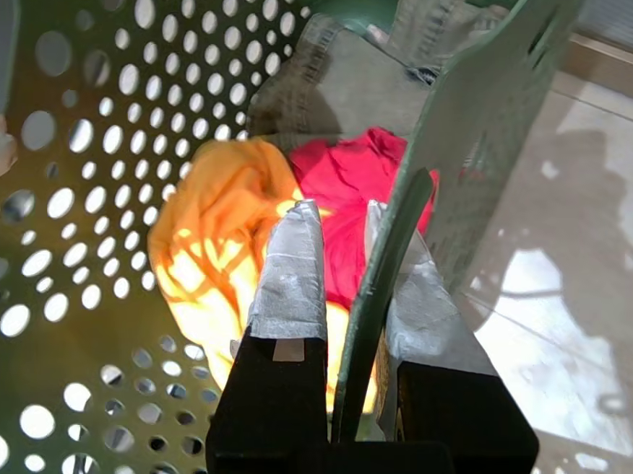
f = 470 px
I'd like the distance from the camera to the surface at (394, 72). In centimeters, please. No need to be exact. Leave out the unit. 40
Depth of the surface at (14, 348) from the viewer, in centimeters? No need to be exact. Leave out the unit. 22
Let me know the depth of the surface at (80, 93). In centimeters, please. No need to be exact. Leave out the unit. 22
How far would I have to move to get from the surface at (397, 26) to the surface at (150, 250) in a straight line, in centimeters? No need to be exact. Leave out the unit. 28
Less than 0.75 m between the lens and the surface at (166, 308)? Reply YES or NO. YES.
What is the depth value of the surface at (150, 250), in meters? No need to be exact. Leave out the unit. 0.30
